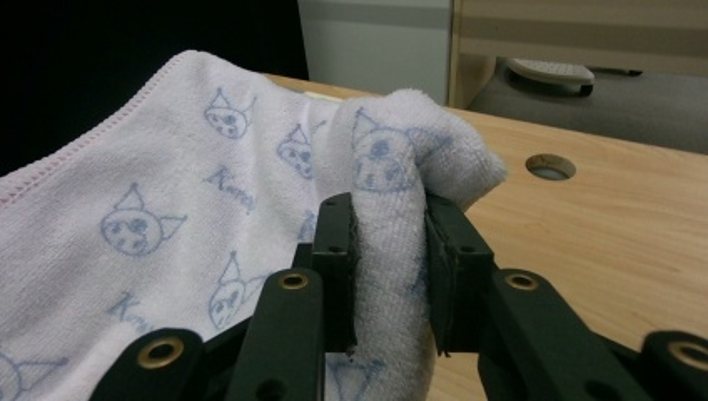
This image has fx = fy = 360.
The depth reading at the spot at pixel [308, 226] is 12.8cm.
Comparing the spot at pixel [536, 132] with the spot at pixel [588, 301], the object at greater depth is the spot at pixel [536, 132].
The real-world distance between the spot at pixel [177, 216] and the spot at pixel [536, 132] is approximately 43.3cm.
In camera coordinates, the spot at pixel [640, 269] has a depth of 28.0cm.
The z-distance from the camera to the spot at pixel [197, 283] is 11.4cm.
